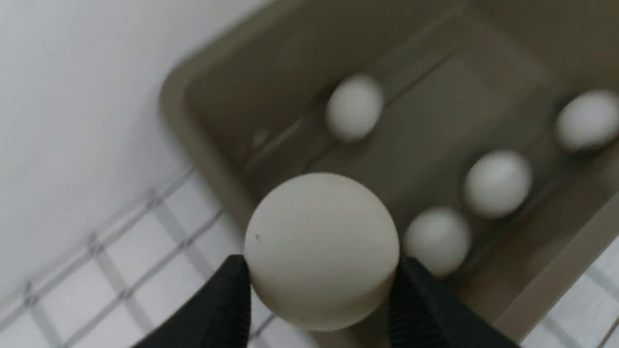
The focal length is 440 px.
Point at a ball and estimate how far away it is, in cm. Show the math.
Location: (323, 244)
Endpoints: (302, 175), (342, 327)
Apparent size = √((342 - 302)² + (327 - 175)²) = 157 px
Physical size ≈ 4.0 cm
Depth = focal length × physical size / apparent size = 440 × 4.0 / 157 = 11.2 cm
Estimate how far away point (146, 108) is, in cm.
26.5
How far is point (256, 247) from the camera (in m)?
0.11
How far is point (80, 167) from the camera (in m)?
0.26
